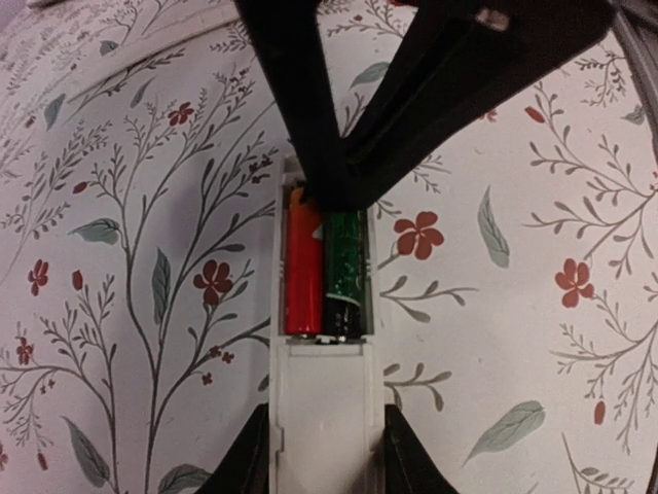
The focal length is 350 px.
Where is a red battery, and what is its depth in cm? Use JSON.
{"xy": [304, 254], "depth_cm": 9.5}
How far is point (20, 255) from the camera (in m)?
0.132
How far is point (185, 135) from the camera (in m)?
0.147
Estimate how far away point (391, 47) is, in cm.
15.8
